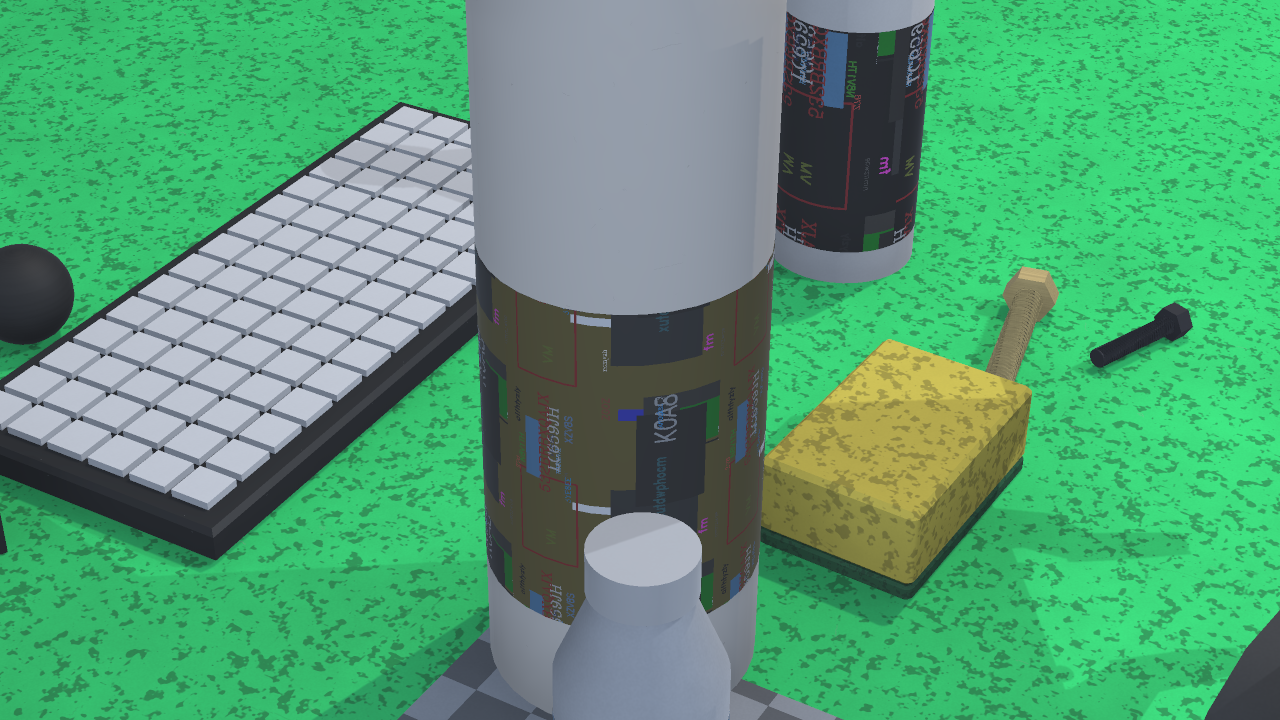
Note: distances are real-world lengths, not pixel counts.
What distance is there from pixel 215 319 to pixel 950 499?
0.30 metres

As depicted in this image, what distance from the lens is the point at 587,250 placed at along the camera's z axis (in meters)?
0.59

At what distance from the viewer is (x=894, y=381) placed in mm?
790

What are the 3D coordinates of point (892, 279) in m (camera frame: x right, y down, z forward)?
(0.106, -0.034, 0.918)

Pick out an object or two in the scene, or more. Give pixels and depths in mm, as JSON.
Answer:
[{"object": "bolt", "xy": [1021, 318], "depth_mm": 867}, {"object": "ball", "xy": [32, 294], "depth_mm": 847}]

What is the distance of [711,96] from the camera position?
57.5cm

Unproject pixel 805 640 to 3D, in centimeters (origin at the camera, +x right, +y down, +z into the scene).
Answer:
(5.5, 9.3, 72.7)

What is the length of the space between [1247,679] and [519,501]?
9.29 inches

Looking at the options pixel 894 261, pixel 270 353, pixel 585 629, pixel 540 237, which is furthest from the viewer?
pixel 894 261

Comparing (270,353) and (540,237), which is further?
(270,353)

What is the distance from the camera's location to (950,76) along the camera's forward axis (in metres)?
1.08

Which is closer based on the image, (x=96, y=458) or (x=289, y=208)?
(x=96, y=458)

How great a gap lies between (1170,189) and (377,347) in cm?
37.5

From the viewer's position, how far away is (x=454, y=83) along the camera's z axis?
3.496ft

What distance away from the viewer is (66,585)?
2.453ft

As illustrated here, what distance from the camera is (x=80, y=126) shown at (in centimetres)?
102.5

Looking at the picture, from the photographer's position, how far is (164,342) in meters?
0.84

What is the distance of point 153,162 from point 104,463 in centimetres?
25.5
